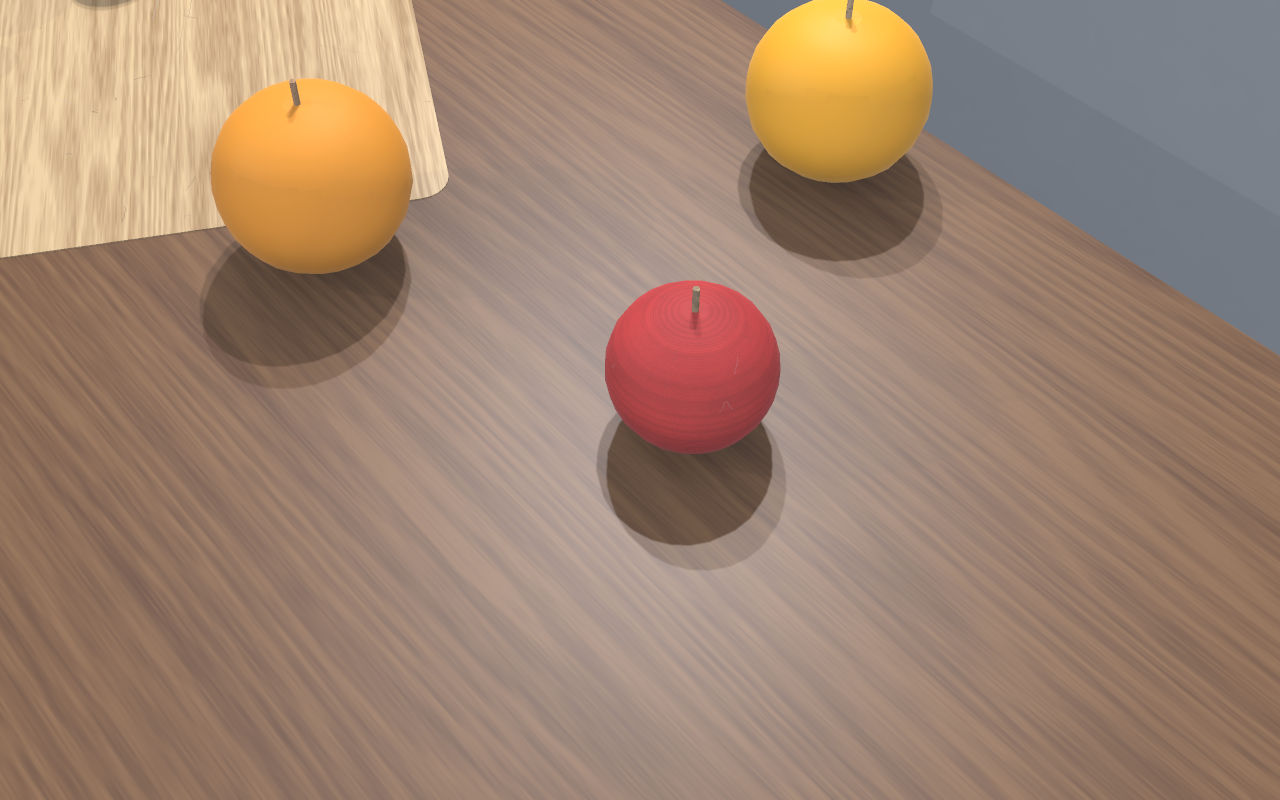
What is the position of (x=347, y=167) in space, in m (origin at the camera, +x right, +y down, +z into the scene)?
(-0.108, -0.086, 0.523)

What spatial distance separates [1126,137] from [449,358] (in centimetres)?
59.4

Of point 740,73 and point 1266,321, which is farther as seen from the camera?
point 1266,321

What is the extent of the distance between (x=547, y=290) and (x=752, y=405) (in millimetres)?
121

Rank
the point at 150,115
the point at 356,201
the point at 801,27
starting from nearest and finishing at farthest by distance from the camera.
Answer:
the point at 356,201 < the point at 801,27 < the point at 150,115

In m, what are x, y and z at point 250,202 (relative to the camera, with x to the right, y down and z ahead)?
(-0.143, -0.073, 0.523)

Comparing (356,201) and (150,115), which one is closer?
(356,201)

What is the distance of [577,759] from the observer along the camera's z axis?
17.06 inches

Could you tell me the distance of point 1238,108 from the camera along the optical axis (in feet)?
2.869

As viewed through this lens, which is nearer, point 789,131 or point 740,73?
point 789,131

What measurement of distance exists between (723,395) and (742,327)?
0.025 metres

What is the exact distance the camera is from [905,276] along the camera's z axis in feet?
1.878

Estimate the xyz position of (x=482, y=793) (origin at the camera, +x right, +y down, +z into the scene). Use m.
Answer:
(-0.047, 0.118, 0.426)

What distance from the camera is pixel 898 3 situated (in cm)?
105.2

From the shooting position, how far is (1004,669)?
0.455m

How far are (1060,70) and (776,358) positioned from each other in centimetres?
57.4

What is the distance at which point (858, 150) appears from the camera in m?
0.569

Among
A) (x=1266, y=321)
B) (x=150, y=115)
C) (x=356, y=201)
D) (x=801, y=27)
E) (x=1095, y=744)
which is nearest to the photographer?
(x=1095, y=744)

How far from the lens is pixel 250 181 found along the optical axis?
0.520m

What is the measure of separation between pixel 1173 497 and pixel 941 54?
0.617 m

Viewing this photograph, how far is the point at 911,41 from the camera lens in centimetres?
57.0

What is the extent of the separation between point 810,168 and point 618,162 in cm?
8.7

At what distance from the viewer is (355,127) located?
528mm
